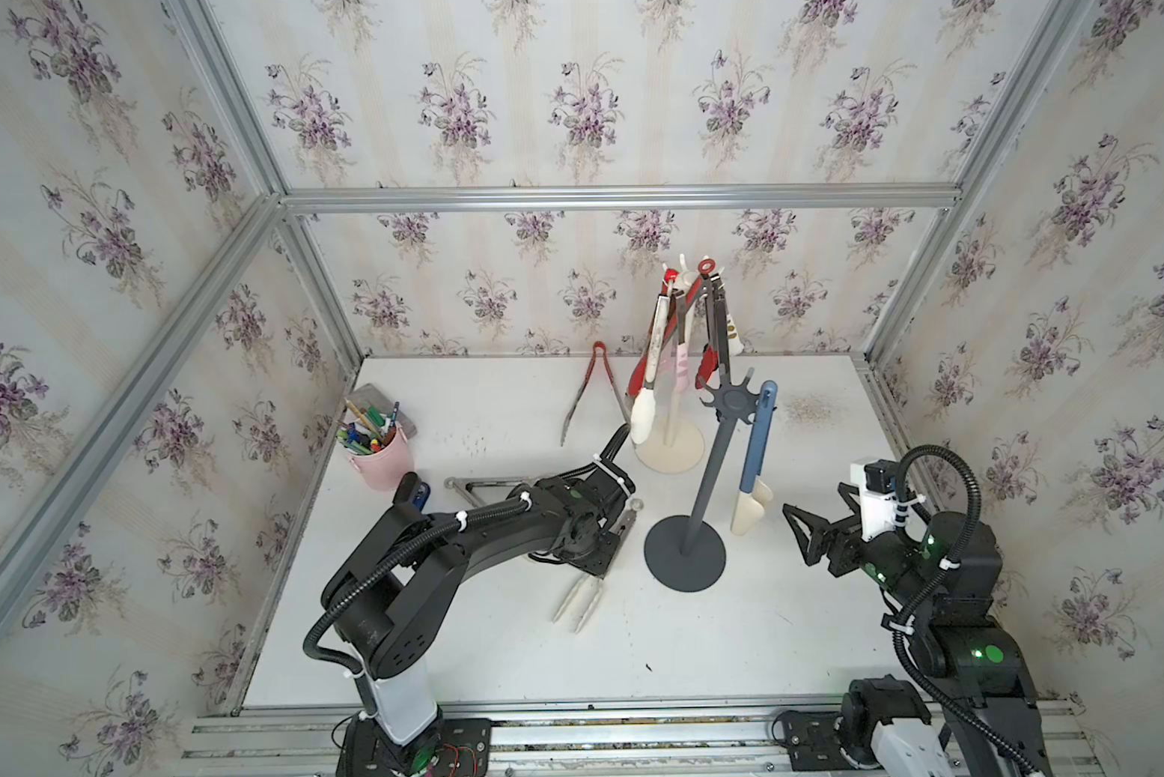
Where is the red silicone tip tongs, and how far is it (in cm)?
(708, 360), 89.0 cm
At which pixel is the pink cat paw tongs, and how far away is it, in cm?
(680, 329), 77.4 cm
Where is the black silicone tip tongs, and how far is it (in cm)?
(715, 300), 77.2 cm
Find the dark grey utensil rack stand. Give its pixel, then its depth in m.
(685, 554), 0.927 m
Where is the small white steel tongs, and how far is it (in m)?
(734, 348), 0.874 m
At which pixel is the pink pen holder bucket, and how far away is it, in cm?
(382, 470), 94.6 cm
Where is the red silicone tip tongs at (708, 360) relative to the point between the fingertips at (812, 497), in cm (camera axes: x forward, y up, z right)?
15.8, 19.6, -10.8
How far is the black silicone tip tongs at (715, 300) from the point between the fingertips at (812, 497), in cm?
30.0
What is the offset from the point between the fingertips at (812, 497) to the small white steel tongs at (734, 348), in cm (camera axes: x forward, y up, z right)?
14.3, 21.5, -7.0
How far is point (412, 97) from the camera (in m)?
0.87
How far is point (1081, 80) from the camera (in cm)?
76.6
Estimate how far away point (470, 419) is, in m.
1.14
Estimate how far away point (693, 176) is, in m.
0.98
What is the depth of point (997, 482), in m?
0.93
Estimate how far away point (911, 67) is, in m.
0.85
